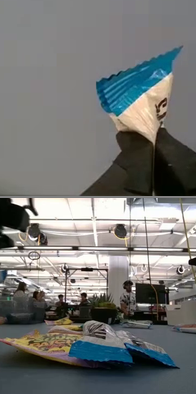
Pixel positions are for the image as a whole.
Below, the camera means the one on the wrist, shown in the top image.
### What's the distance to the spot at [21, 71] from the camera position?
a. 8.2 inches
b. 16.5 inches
a

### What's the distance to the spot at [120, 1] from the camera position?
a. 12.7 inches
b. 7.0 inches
b

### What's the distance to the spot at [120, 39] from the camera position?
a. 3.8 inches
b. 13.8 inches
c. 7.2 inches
c

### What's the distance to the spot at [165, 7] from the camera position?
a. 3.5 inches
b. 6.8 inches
b

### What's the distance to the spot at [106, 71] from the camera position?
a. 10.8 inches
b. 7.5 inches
b

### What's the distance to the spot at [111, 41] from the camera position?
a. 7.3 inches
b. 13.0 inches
a

